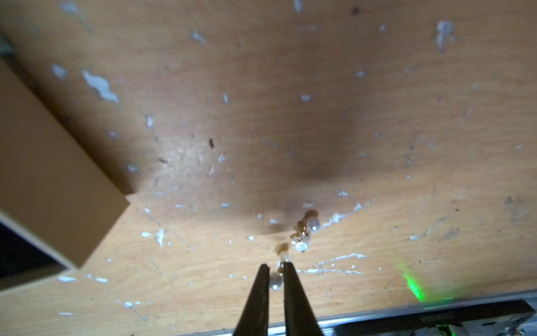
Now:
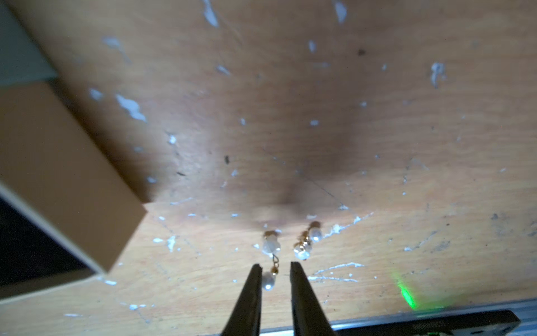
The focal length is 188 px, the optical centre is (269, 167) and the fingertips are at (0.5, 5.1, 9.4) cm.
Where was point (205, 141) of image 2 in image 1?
[186, 123]
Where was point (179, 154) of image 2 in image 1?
[159, 138]
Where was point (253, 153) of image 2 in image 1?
[240, 135]
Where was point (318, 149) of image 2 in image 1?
[311, 128]
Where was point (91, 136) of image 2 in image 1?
[60, 122]
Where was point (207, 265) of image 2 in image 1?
[201, 259]
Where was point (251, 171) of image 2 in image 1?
[239, 155]
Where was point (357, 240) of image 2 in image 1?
[359, 230]
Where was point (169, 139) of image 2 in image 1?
[146, 121]
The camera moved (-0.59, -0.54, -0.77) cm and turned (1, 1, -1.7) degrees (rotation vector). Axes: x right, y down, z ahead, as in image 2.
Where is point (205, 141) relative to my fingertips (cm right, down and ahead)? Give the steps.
In image 1: (186, 123)
Lens distortion: small
With the camera's turn undone = (186, 123) rotated by (-1, -1, 1.7) degrees = (184, 124)
Shift in x = 184 - 205 = -21 px
Pixels from centre = 184 - 269 = -85 px
Depth = (focal length * move right - pixels from centre * move ahead) / shift = (188 * (-0.59) - (-85) * (-0.77)) / (-21) = (-110.92 - 65.45) / (-21) = -176.37 / (-21) = 8.4 cm
Right of the camera = (x - centre x) * depth / focal length = (205 - 269) * 8.4 / 188 = -2.9 cm
Down from the camera = (y - centre y) * depth / focal length = (141 - 167) * 8.4 / 188 = -1.2 cm
Offset = (right, down, depth) - fingertips = (-2.9, -1.2, 8.4) - (0.5, 5.1, 9.4) = (-3.4, -6.3, -1.0) cm
Would closing now pinch that exact spot? no
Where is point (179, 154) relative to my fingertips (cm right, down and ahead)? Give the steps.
In image 1: (159, 138)
Lens distortion: small
With the camera's turn undone = (159, 138) rotated by (-1, -1, 1.7) degrees = (156, 138)
Shift in x = 156 - 179 = -23 px
Pixels from centre = 156 - 269 = -113 px
Depth = (focal length * move right - pixels from centre * move ahead) / shift = (188 * (-0.59) - (-113) * (-0.77)) / (-23) = (-110.92 - 87.01) / (-23) = -197.93 / (-23) = 8.6 cm
Right of the camera = (x - centre x) * depth / focal length = (179 - 269) * 8.6 / 188 = -4.1 cm
Down from the camera = (y - centre y) * depth / focal length = (154 - 167) * 8.6 / 188 = -0.6 cm
Offset = (right, down, depth) - fingertips = (-4.1, -0.6, 8.6) - (0.5, 5.1, 9.4) = (-4.6, -5.7, -0.8) cm
Would closing now pinch that exact spot? no
